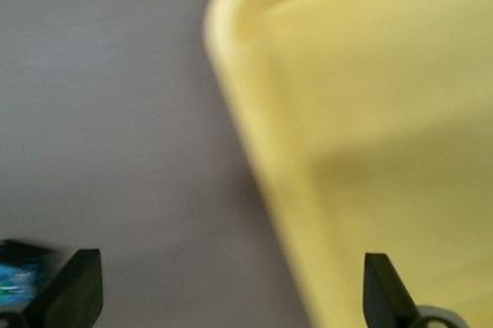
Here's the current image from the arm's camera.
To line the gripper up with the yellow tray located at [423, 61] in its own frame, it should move 10cm right and 7cm up.
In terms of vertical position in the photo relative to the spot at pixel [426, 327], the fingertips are further up.
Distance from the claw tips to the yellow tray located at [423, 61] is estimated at 17cm.
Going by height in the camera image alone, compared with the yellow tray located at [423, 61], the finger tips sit lower.
